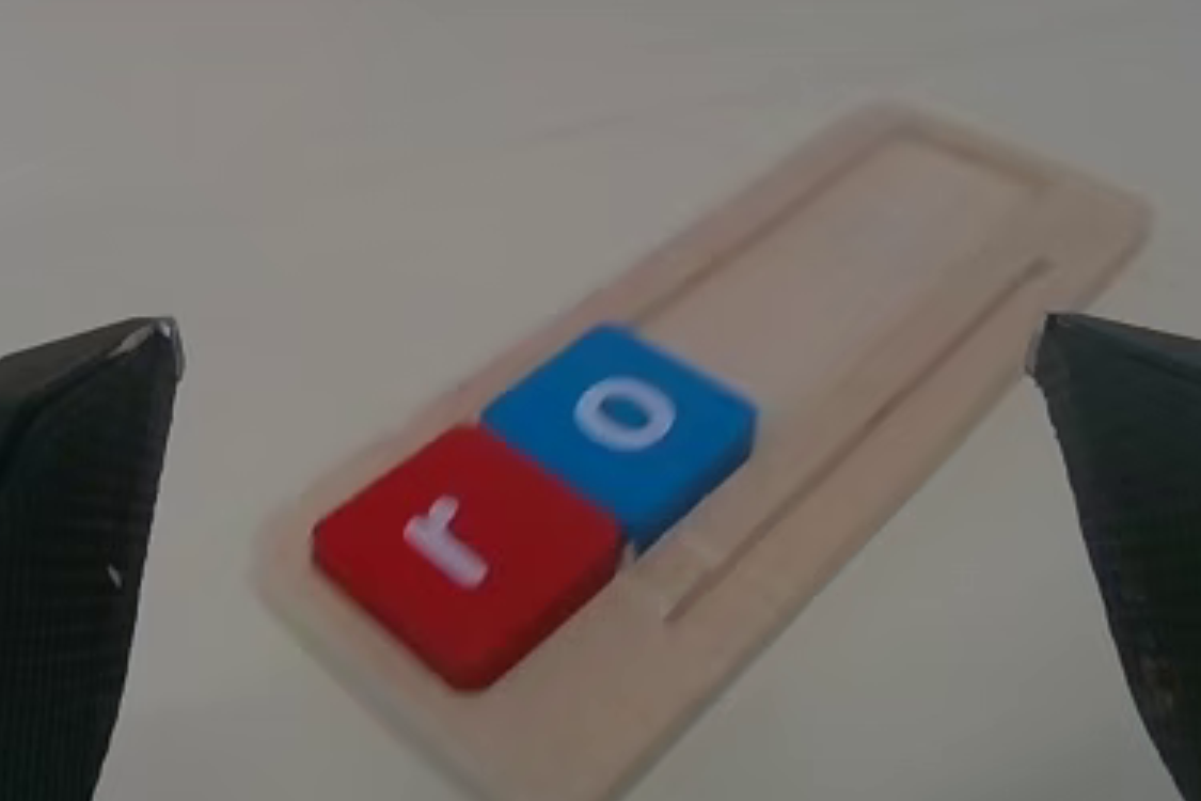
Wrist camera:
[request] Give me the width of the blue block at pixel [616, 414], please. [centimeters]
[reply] 3.4cm
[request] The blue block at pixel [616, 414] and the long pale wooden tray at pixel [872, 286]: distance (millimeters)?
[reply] 66mm
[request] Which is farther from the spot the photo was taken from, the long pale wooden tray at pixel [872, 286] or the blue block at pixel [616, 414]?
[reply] The long pale wooden tray
